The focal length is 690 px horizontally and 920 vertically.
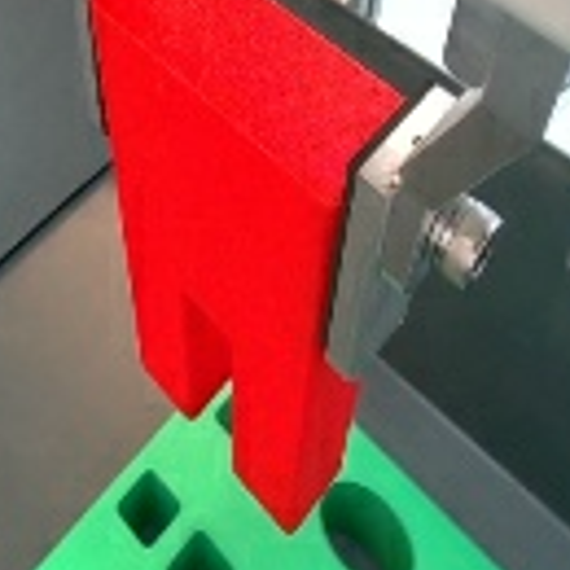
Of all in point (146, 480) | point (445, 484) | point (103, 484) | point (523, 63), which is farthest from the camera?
point (445, 484)

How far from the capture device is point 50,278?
1.597ft

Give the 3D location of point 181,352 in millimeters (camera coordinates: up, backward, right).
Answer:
(-14, -180, -28)

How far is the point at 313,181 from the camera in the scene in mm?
114

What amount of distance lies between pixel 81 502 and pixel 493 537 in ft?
0.833

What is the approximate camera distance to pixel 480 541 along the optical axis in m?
0.427

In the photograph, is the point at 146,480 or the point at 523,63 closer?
the point at 523,63

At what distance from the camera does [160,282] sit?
0.168 m

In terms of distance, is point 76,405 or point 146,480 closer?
point 146,480

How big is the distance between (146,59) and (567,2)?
78 mm

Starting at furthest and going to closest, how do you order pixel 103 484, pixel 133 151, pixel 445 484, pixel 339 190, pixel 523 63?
1. pixel 445 484
2. pixel 103 484
3. pixel 133 151
4. pixel 339 190
5. pixel 523 63

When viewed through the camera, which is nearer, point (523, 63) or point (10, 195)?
point (523, 63)

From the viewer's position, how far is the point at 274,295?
5.35 inches

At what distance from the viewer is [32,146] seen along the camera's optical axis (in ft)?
1.663

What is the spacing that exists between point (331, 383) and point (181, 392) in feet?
0.184

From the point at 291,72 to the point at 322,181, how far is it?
0.066 feet

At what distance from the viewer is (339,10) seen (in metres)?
0.413

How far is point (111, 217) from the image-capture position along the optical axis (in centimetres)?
52.2

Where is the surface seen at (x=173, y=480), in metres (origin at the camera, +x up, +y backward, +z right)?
(-0.081, -0.370, -0.062)

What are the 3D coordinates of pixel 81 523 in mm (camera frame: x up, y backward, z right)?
(-96, -351, -109)

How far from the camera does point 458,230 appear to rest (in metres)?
0.109

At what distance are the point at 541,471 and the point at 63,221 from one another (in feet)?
1.175

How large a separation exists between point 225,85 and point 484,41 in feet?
0.151
